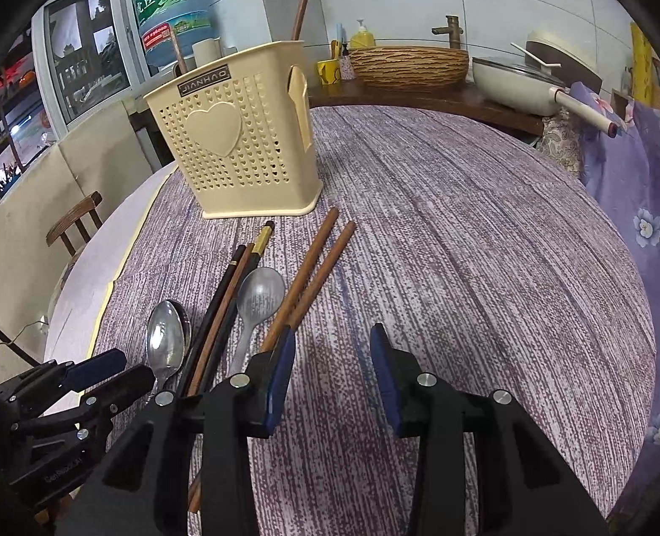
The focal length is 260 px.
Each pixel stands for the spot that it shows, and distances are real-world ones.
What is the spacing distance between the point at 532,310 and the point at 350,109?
50.4 cm

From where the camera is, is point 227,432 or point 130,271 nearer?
point 227,432

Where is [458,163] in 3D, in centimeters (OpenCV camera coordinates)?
(15.4, -12.5, 26.7)

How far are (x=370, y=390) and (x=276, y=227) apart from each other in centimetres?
16.0

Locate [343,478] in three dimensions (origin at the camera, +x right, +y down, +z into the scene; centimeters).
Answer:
(0.6, 10.2, 9.5)

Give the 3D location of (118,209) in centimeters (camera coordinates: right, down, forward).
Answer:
(-39.4, -10.7, 35.4)

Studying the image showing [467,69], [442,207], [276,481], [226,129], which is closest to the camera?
[276,481]

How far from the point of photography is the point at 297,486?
9.4 centimetres

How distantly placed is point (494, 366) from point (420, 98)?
2.119ft

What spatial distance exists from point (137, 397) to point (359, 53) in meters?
0.82

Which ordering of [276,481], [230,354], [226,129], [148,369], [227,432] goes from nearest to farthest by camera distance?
[227,432] < [276,481] < [148,369] < [230,354] < [226,129]

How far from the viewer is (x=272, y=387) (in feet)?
0.25

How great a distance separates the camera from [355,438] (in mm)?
109

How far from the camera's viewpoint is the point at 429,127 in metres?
0.36

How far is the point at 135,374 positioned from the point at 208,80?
20.7cm

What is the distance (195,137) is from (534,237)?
311 mm

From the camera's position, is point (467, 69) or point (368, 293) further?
point (467, 69)

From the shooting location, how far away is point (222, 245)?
0.737ft

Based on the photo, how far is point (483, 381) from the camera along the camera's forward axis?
0.377ft

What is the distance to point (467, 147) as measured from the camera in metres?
0.30

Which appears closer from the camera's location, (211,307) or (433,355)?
(433,355)

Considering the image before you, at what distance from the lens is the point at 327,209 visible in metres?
0.23

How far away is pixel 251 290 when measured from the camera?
6.95 inches
